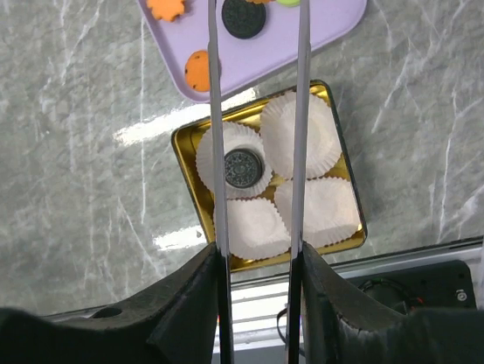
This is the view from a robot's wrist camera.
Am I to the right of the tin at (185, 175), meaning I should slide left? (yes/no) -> yes
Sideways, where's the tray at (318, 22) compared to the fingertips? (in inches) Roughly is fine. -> right by 2 in
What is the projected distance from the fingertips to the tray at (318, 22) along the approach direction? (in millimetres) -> about 286 mm
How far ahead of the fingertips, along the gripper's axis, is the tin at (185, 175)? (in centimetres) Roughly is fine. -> about 18 cm
